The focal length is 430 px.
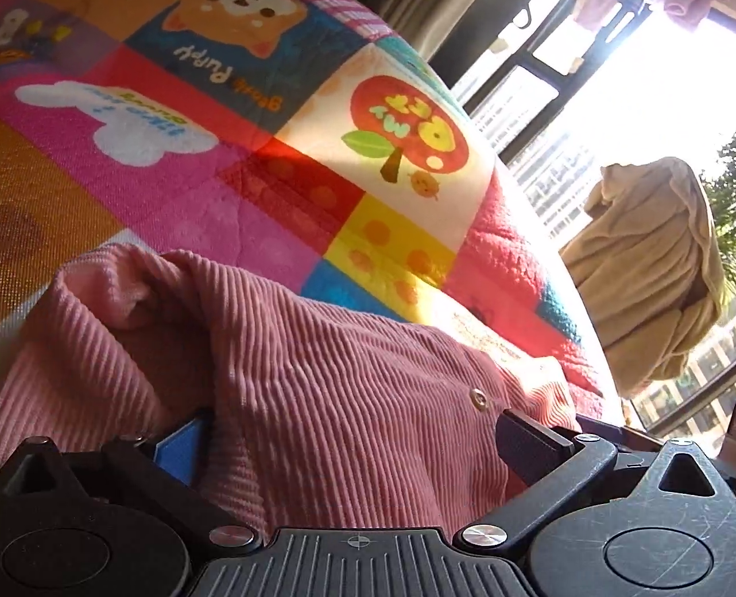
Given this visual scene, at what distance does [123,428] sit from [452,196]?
34.3cm

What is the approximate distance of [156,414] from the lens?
0.12m

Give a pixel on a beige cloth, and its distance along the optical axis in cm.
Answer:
(643, 272), 84.1 cm

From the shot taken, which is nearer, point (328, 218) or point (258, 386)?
point (258, 386)

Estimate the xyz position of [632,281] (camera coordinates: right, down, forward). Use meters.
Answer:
(0.611, -0.043, 0.856)

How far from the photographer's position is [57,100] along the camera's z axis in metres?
0.21

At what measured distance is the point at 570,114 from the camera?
7.890 ft

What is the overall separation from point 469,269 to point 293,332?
24.7 cm

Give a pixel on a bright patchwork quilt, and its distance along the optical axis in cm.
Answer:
(183, 170), 25.3 cm

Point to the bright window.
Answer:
(643, 89)

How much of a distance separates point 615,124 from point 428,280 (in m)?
2.56

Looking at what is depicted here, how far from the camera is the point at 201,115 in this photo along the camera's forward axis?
325 millimetres

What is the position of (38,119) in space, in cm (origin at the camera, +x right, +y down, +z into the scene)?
(-20.2, -11.3, 19.0)

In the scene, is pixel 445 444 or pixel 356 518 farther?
pixel 445 444

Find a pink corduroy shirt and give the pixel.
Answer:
[298,364]

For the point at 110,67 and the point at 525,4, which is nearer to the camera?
the point at 110,67

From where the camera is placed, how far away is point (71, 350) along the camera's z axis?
11.5cm

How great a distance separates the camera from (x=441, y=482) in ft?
0.53

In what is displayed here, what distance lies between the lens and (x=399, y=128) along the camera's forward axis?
391mm

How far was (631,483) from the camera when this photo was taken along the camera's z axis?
3.10 inches

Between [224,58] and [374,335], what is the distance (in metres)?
0.33
